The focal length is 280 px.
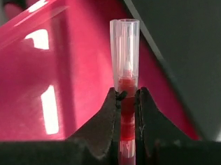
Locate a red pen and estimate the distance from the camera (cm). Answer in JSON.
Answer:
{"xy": [125, 51], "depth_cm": 11.9}

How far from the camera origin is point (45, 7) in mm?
157

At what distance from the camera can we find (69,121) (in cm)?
19.8

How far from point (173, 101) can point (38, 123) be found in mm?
94

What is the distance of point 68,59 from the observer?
182 mm

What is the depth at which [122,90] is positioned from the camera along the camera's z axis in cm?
12.3

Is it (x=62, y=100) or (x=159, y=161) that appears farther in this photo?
(x=62, y=100)

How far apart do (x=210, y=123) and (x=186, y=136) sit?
0.468 ft

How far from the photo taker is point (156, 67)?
0.603 ft

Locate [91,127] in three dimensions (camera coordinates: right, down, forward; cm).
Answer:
(-0.6, 1.5, 9.6)

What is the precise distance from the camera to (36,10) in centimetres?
15.5

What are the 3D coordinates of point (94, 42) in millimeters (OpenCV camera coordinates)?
(-11, -27, 188)

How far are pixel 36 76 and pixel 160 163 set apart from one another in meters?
0.14

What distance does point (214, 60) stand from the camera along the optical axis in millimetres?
213

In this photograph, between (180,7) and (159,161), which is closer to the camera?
(159,161)

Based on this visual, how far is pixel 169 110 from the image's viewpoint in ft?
0.68

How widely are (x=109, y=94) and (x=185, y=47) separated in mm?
82

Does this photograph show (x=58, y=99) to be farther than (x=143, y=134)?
Yes
